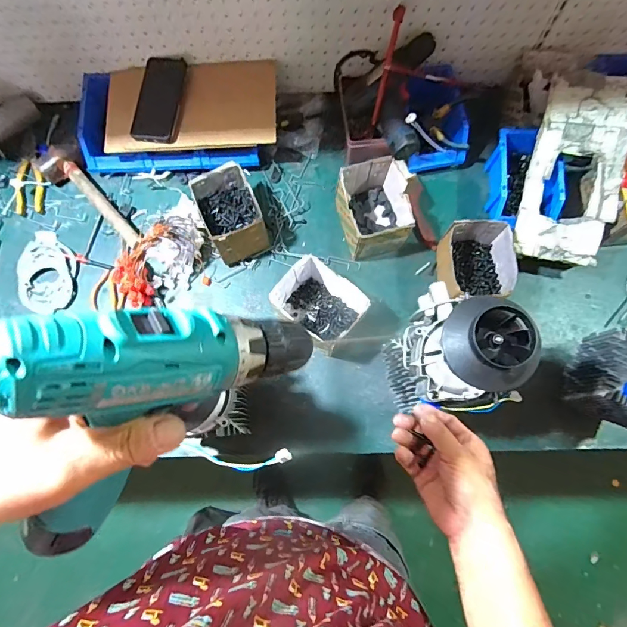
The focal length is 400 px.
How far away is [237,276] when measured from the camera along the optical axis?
795 mm

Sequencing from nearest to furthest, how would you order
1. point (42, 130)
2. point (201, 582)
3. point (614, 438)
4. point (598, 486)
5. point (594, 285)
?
point (201, 582) < point (614, 438) < point (594, 285) < point (42, 130) < point (598, 486)

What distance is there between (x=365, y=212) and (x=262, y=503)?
3.143 feet

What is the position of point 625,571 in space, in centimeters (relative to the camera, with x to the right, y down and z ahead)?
(99.6, 82.8, 124.5)

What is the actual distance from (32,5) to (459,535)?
3.329 ft

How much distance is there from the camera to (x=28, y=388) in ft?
0.550

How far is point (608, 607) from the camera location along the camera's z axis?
123.2 cm

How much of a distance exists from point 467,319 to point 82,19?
830 mm

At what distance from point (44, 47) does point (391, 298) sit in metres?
0.799

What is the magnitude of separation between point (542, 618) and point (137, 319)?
1.337ft

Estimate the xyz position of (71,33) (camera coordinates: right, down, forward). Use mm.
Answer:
(-439, -501, 767)

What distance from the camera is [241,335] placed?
0.792 feet

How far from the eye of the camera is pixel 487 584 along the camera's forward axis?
0.352m

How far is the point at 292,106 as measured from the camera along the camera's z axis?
899 millimetres

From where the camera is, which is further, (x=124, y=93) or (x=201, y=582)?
(x=124, y=93)

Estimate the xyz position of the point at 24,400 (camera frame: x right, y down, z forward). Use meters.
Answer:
(-0.126, 0.038, 0.169)

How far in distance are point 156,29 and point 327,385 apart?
706 millimetres

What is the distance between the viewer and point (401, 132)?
76.1 cm

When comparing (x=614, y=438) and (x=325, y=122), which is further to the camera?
(x=325, y=122)

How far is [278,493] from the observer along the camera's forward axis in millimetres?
1257

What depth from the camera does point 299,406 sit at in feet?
2.423

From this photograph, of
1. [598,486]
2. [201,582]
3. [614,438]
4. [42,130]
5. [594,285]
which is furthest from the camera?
[598,486]

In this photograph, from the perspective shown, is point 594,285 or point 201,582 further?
point 594,285
